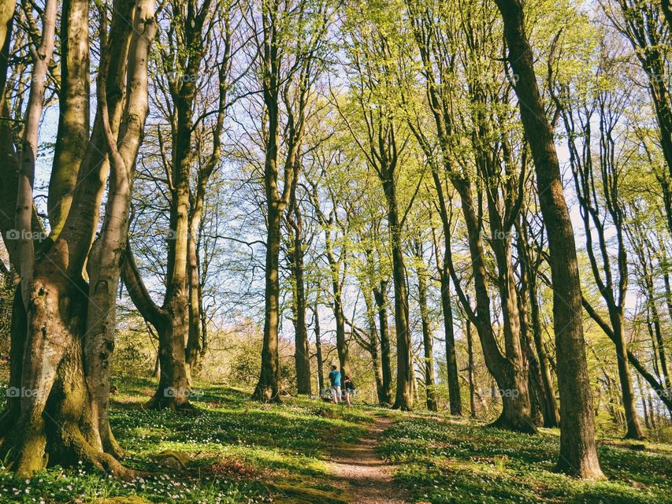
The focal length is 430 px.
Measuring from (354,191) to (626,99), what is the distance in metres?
18.2

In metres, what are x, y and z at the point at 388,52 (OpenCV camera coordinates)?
(2.58, -9.80, 21.39)

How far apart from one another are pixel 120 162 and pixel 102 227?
1123mm

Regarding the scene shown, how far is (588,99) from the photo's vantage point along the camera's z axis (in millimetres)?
20779

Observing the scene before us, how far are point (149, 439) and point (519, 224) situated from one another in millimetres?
19173

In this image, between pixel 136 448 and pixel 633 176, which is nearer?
pixel 136 448

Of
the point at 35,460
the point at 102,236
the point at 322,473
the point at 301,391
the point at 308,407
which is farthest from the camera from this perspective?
the point at 301,391

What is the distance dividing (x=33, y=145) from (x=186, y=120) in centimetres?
967

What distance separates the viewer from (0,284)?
2103cm

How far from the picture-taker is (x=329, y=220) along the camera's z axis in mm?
34466

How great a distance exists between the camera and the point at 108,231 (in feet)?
23.2

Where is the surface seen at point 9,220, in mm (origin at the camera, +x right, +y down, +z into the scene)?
(-5269, -503, 6900)

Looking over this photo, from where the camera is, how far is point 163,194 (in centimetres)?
2653

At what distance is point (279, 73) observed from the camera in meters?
21.2

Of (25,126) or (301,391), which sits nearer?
(25,126)

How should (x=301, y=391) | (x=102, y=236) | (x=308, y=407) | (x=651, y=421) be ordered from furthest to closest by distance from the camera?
(x=651, y=421) → (x=301, y=391) → (x=308, y=407) → (x=102, y=236)

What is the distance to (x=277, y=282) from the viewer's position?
1983cm

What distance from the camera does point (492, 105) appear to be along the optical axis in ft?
56.9

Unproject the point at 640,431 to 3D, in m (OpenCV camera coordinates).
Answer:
(15.33, 9.04, 22.28)

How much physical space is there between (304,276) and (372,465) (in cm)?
2168

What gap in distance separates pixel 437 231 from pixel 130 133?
93.7 feet

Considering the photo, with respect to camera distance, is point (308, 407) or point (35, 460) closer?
point (35, 460)

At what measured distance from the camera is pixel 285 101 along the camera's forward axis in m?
23.2
